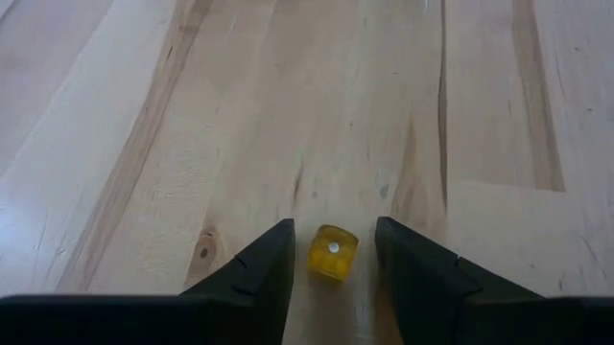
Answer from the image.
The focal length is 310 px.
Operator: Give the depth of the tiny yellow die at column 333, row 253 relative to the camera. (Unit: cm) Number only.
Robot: 9.7
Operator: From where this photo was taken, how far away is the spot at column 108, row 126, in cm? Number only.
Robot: 13.3
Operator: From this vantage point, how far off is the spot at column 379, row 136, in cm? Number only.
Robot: 12.7
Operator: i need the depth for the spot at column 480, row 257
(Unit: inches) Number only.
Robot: 4.2
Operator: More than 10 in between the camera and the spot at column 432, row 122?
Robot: No
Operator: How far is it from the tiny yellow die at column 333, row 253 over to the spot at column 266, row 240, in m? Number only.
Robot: 0.024
